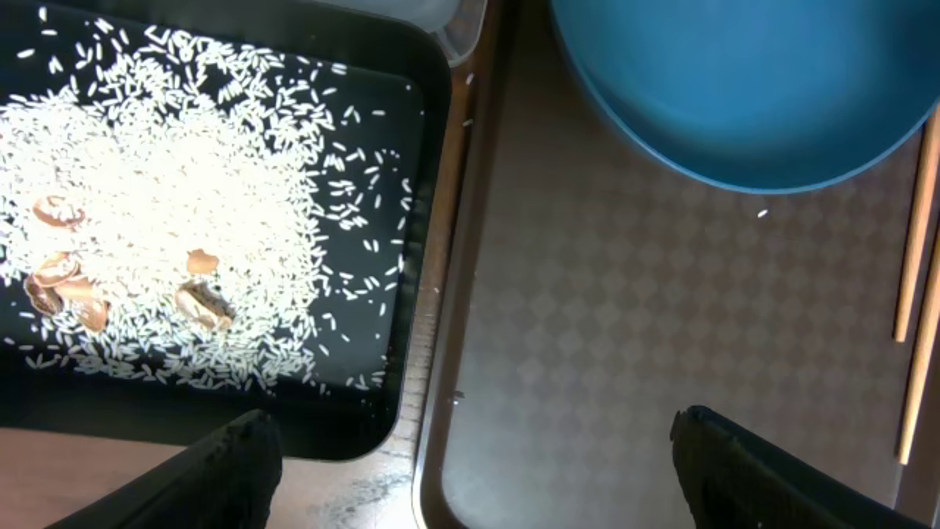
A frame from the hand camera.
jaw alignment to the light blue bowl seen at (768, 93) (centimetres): 15.7 to the right, 4.4 up
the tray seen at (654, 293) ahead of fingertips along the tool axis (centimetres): 15.2
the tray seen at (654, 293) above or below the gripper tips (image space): above
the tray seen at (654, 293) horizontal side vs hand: right
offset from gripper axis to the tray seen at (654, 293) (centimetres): 9.7 to the right, 5.4 down
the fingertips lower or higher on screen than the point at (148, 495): higher
